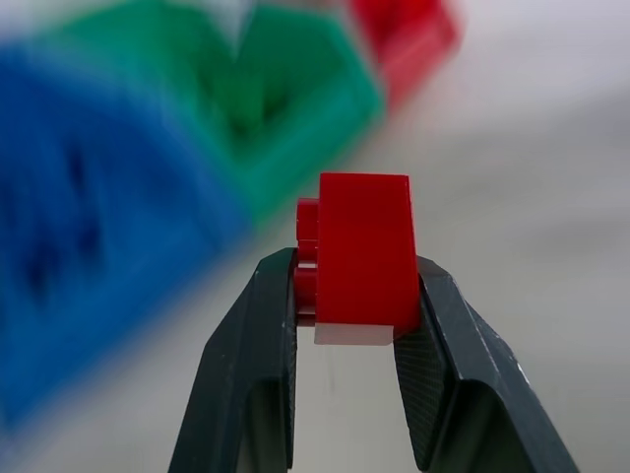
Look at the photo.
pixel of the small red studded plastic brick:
[363, 249]
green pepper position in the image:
not in this picture
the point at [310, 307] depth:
0.078 m
